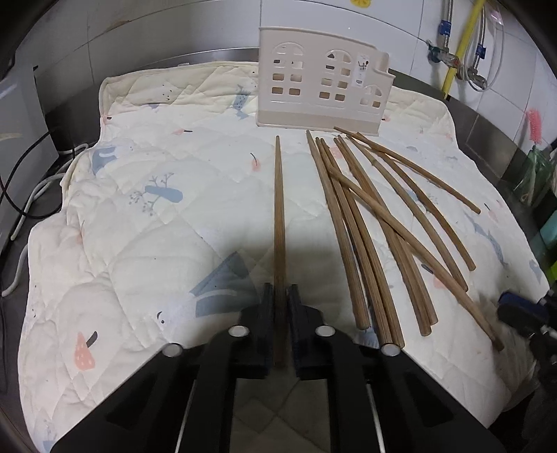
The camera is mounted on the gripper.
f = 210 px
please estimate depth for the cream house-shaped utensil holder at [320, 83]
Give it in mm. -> about 217mm
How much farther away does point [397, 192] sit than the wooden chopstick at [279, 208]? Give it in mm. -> about 31mm
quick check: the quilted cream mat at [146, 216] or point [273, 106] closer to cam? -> the quilted cream mat at [146, 216]
